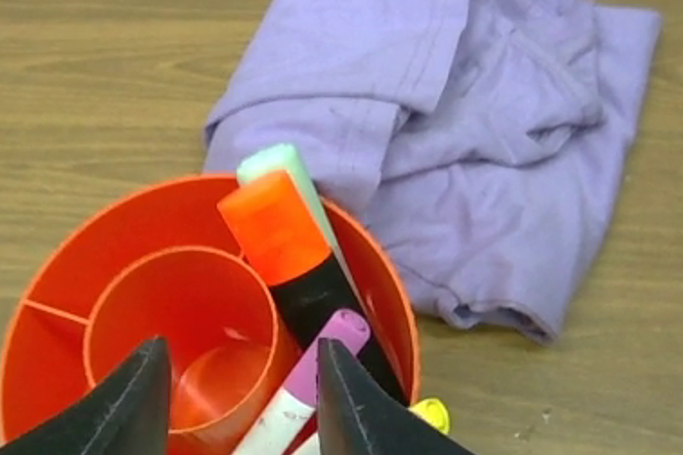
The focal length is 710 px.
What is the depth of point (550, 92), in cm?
34.4
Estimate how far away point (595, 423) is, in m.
0.303
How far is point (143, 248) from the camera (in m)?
0.283
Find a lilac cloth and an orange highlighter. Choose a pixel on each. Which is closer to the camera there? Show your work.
Lilac cloth: pixel (456, 98), depth ≈ 34.8 cm
Orange highlighter: pixel (268, 215), depth ≈ 23.0 cm
Compare the depths: 23.0 < 34.8
Closer: orange highlighter
